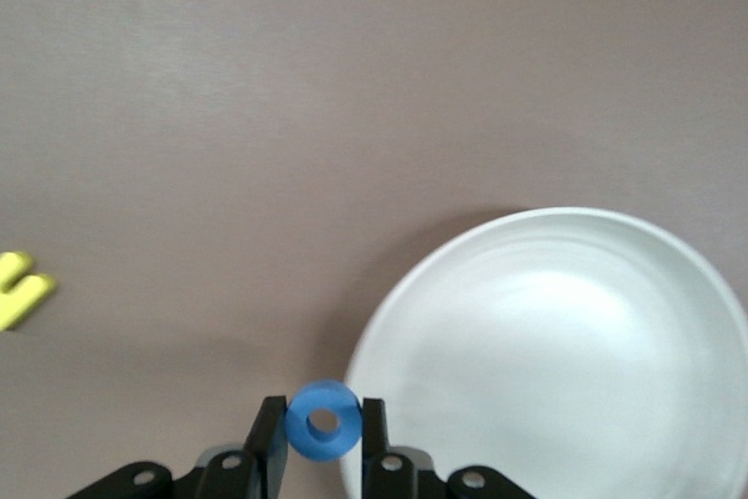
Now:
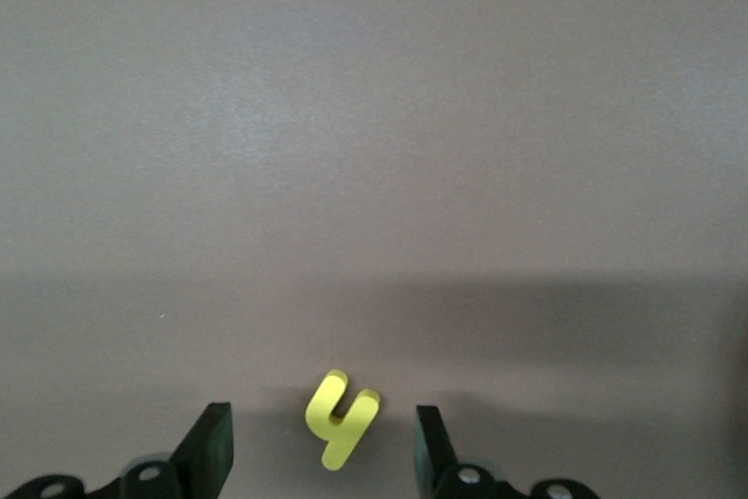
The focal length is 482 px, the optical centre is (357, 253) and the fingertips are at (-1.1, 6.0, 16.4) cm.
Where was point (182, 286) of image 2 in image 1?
out of view
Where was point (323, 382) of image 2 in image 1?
[1, 257]
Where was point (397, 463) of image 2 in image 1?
[55, 340]
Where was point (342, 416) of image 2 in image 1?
[17, 290]
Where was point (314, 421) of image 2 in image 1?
out of view
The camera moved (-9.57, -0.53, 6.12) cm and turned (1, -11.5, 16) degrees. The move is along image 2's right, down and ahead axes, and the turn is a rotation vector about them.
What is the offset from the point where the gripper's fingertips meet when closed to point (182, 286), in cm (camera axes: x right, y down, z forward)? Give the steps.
In image 1: out of view, so can't triangulate
Estimated depth ≈ 19.3 cm
Right of the camera = (x - centre x) * depth / focal length = (182 - 357) * 19.3 / 482 = -7.0 cm
Down from the camera = (y - centre y) * depth / focal length = (286 - 253) * 19.3 / 482 = 1.3 cm
Offset = (right, down, depth) - fingertips = (-7.0, 1.3, 19.3) - (-1.1, 6.0, 16.4) = (-5.9, -4.7, 2.9) cm
Would closing now pinch that exact spot? no
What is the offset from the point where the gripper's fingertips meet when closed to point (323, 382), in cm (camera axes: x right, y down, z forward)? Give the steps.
In image 1: (1, 257)
Lens distortion: small
Corrected for the turn = (1, 257) rotated by (-1, 11.5, -16) degrees = (145, 339)
Shift in x = 145 - 323 = -178 px
Pixels from centre = 145 - 357 = -212 px
Depth = (focal length * move right - pixels from centre * move ahead) / shift = (482 * (-9.57) - (-212) * 6.12) / (-178) = (-4612.74 - (-1297.44)) / (-178) = -3315.3 / (-178) = 18.6 cm
Right of the camera = (x - centre x) * depth / focal length = (323 - 357) * 18.6 / 482 = -1.3 cm
Down from the camera = (y - centre y) * depth / focal length = (382 - 253) * 18.6 / 482 = 5.0 cm
Offset = (right, down, depth) - fingertips = (-1.3, 5.0, 18.6) - (-1.1, 6.0, 16.4) = (-0.2, -1.0, 2.2) cm
Would closing now pinch that exact spot? no
